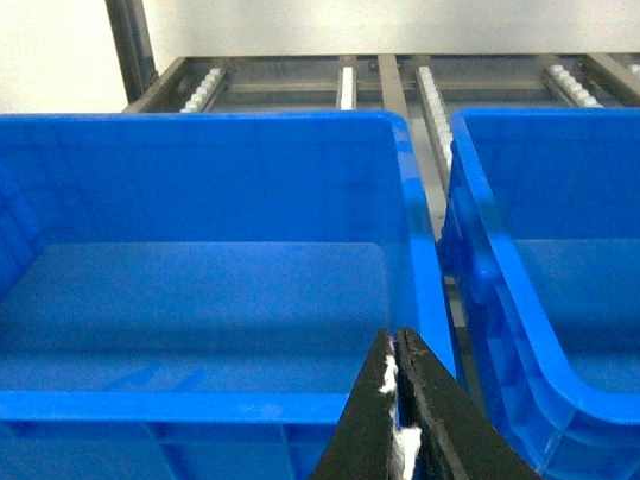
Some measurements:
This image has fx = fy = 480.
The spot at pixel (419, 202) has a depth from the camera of 13.4 inches.
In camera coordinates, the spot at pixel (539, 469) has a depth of 9.9 inches.
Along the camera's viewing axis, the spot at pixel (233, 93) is 42.1 inches out.
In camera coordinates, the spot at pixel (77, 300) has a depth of 19.8 inches.
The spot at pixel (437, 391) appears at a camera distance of 3.1 inches.
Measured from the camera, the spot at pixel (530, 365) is 9.1 inches away.
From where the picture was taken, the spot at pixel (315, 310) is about 18.7 inches away.
